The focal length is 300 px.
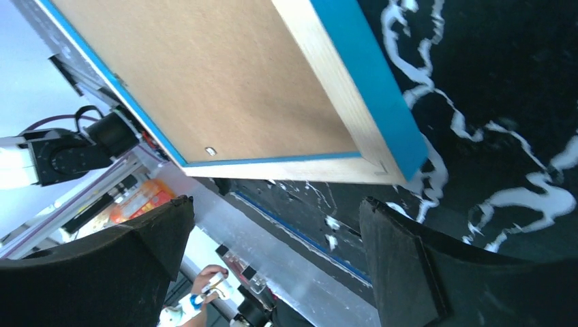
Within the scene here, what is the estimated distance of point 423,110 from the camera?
0.112m

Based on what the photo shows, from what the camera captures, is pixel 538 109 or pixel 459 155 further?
pixel 459 155

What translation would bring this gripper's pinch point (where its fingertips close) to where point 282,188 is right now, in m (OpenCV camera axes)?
(0.002, 0.001, 0.110)

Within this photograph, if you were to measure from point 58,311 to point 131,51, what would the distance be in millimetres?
249

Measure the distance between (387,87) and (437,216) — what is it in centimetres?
7.6

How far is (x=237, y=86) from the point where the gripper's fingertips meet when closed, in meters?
0.073

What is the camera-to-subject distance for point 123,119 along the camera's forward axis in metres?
0.444

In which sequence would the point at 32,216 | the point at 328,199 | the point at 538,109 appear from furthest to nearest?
the point at 32,216 → the point at 328,199 → the point at 538,109

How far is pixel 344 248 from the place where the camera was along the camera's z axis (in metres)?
0.260

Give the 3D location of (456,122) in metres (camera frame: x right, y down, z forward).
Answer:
(0.060, -0.016, 0.106)

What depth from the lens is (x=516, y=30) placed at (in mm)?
77

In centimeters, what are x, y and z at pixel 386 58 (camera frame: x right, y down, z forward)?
(3.6, -3.9, 10.8)

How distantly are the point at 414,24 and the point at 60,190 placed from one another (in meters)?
0.895

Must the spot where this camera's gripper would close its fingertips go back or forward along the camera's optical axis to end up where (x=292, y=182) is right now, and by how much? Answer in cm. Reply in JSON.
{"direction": "forward", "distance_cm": 8.7}

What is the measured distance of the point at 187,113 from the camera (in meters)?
0.265

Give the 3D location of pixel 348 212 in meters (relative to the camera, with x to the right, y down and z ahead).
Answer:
(0.042, 0.033, 0.209)

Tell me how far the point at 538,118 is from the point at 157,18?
0.200 metres

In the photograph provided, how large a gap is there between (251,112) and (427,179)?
0.350 ft

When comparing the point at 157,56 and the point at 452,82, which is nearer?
the point at 452,82

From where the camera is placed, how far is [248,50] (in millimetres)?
144

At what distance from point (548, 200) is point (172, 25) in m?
0.203

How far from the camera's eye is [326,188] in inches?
8.12

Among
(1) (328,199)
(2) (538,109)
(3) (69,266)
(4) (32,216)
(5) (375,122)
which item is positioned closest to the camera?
(3) (69,266)

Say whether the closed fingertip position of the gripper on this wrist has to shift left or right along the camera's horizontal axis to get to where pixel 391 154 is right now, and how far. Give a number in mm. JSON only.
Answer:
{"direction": "right", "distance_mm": 47}

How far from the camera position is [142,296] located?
0.096m

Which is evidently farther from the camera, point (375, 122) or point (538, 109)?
point (375, 122)

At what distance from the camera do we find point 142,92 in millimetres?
320
